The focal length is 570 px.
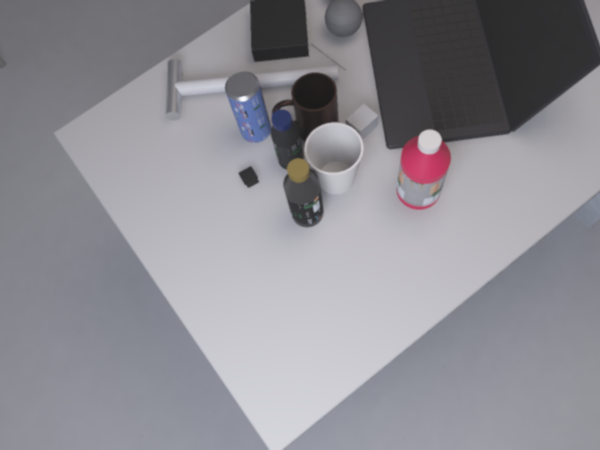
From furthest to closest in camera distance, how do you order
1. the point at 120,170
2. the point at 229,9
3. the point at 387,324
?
the point at 229,9 → the point at 120,170 → the point at 387,324

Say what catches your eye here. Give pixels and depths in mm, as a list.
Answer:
- laptop (474,62): 976 mm
- box (279,29): 1015 mm
- hammer (218,84): 997 mm
- bottle (304,194): 803 mm

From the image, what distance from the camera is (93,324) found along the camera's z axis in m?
1.579

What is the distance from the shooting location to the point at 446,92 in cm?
96.1

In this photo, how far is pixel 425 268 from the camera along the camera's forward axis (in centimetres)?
86.9

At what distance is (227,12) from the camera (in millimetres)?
1930

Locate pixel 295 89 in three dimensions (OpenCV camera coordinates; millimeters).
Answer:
(-8, -210, 891)

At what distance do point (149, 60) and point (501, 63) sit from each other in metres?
1.279

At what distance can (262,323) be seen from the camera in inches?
33.94

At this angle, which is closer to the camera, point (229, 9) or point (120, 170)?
point (120, 170)

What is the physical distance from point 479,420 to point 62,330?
112.1 cm

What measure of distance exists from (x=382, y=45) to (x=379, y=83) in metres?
0.078

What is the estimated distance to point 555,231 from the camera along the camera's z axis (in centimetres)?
154.9

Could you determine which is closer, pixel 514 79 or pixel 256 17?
pixel 514 79

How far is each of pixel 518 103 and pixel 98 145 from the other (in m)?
0.706

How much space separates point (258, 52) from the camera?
101.0 centimetres

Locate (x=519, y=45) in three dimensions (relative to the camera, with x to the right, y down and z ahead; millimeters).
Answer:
(349, -285, 915)

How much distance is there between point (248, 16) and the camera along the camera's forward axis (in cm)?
107.5
